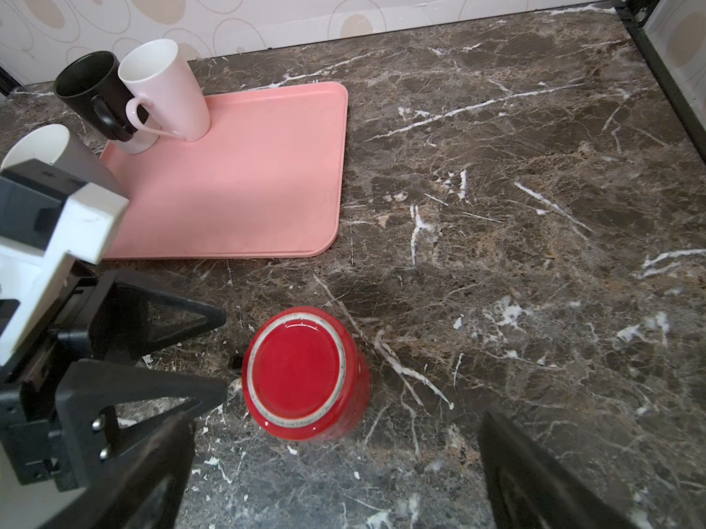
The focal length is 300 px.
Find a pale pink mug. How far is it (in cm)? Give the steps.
Pixel: (157, 76)
Edges: (126, 108), (197, 81)
Span in the image = sqrt((197 - 126)^2 + (108 - 81)^2) = 76 px
True span ≈ 9.4 cm
Depth = focal length * true span / span in the image = 300 * 9.4 / 76 = 37.1 cm
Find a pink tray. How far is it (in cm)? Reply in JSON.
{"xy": [232, 195], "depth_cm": 39.6}
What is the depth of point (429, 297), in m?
0.30
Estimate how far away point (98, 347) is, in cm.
18.5
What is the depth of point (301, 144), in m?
0.41
